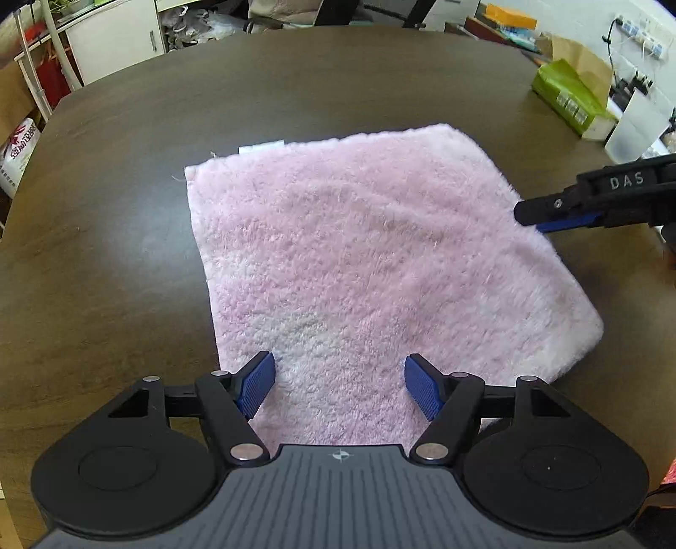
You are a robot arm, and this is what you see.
Q1. Between the dark bench at 105,237 and the spot at 176,40, what's closest to the camera?
A1. the dark bench at 105,237

Q2. Between the towel at 363,271 and the spot at 294,153, what's closest to the camera?
A2. the towel at 363,271

Q3. Between the spot at 163,71 and the spot at 243,280, what's closest to the camera?
A3. the spot at 243,280

Q4. Between the spot at 189,80 and the spot at 162,299, what's closest to the camera?
A4. the spot at 162,299

Q5. I need to know if the spot at 226,230 is closer than 30 cm to the camera. Yes or no?
A5. yes

Q6. I'd like to know the distance between the towel at 363,271 and the spot at 294,153. I need it in cm.
A6. approx. 11.6 cm

